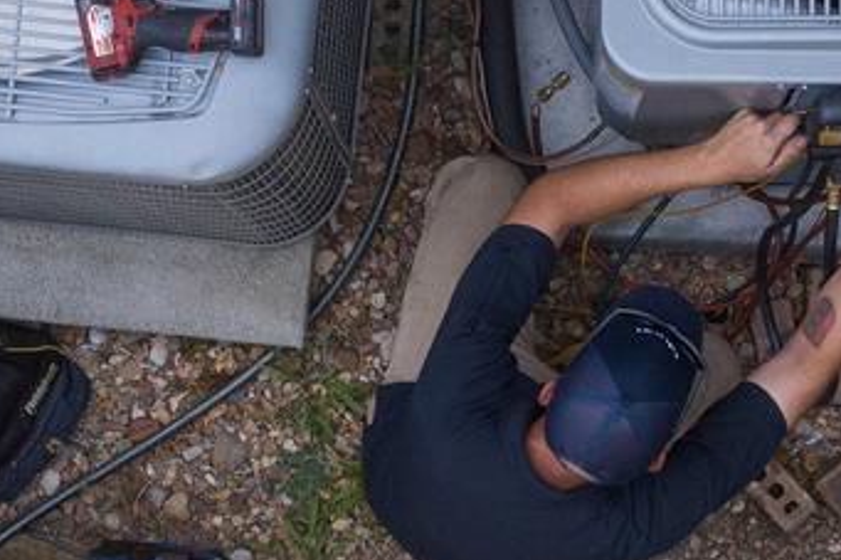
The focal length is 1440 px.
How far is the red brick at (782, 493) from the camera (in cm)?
312.9
